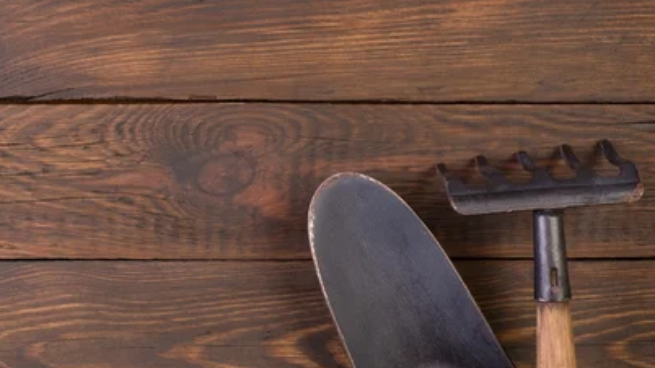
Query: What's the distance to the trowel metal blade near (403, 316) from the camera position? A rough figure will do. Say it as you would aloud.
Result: twenty-five inches
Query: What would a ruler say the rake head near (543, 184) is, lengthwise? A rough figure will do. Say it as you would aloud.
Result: three inches
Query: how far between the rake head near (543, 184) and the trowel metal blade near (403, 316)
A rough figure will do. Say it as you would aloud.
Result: three inches
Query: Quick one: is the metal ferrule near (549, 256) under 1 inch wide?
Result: yes
